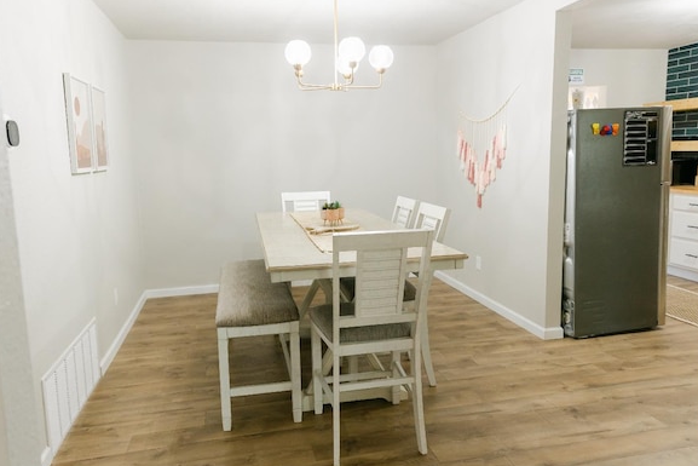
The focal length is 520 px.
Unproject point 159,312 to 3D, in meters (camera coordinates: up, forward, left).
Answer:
(-0.68, 4.38, 1.61)

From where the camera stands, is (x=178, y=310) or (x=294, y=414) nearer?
(x=294, y=414)

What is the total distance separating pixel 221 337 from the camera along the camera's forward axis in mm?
2428

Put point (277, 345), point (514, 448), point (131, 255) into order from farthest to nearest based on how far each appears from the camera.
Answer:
point (131, 255) → point (277, 345) → point (514, 448)

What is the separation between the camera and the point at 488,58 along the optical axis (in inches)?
167

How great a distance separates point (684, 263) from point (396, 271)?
420cm

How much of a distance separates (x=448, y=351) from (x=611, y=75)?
390 centimetres

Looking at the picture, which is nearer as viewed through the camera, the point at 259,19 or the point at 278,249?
the point at 278,249

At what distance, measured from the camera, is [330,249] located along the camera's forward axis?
2557 mm

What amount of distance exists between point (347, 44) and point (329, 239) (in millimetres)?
1075

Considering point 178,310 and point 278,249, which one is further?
point 178,310

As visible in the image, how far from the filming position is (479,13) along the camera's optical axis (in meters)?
4.02

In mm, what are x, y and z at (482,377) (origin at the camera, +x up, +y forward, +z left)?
(-845, 3073, -780)

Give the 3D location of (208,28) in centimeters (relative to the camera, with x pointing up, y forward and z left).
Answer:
(165, 419, 113)

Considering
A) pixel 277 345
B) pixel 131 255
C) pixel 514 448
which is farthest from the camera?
pixel 131 255

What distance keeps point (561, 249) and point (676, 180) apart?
292 cm

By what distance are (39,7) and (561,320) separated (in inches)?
143

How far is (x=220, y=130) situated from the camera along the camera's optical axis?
4805 millimetres

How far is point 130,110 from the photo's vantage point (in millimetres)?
4497

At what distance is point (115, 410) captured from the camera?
270 centimetres

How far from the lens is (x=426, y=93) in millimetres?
5242

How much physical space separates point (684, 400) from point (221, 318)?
2414 millimetres

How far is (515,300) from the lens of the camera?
13.2ft
